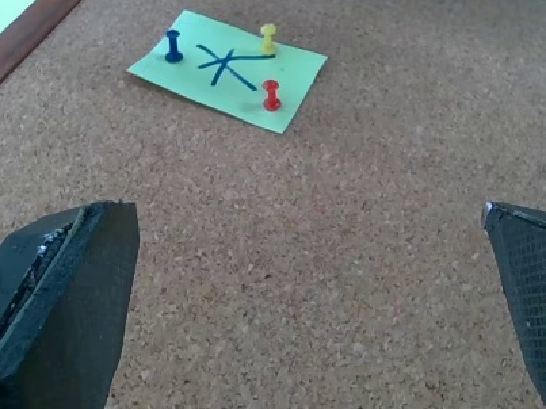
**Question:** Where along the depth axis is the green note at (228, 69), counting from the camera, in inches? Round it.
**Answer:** 10 in

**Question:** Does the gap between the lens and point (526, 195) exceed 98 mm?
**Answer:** yes

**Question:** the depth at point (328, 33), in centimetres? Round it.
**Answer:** 27 cm

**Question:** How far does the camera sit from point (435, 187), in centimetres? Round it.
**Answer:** 21 cm

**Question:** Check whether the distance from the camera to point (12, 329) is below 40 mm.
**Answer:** no

